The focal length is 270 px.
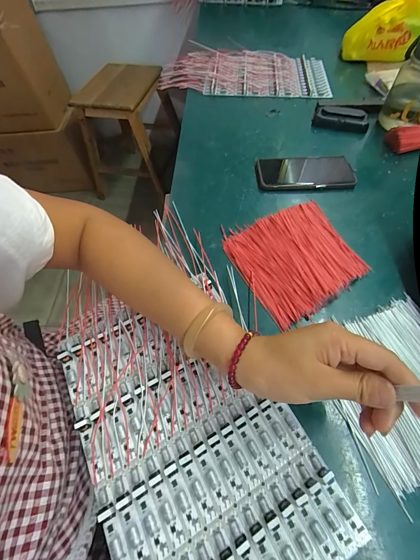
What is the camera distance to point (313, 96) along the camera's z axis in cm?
57.7

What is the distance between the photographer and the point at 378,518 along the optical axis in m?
0.247

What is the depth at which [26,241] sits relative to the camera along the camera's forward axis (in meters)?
0.237

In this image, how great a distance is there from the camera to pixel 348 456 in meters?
0.270

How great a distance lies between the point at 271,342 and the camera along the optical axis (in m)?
0.224

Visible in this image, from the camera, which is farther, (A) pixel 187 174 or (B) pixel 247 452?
(A) pixel 187 174

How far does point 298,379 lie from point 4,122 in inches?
58.28

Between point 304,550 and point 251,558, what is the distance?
0.144 ft

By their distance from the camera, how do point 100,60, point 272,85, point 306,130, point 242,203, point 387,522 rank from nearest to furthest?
1. point 387,522
2. point 242,203
3. point 306,130
4. point 272,85
5. point 100,60

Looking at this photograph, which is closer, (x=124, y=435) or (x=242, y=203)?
(x=124, y=435)

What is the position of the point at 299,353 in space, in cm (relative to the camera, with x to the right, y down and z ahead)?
(6.8, 5.5, 20.7)

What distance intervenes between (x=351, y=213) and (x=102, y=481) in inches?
18.16

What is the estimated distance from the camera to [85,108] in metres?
1.016

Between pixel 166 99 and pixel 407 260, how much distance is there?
1.338m

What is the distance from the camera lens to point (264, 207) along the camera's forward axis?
0.434 metres

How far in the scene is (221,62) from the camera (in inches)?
25.30

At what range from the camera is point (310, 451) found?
0.272m

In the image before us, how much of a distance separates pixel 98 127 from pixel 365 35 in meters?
1.317

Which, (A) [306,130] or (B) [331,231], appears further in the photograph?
(A) [306,130]

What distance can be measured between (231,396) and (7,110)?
1.396m

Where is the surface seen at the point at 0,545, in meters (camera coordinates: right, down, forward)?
(-0.142, 0.180, 0.206)

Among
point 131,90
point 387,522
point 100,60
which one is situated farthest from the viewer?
point 100,60

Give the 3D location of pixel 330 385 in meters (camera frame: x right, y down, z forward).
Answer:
(0.088, 0.075, 0.200)
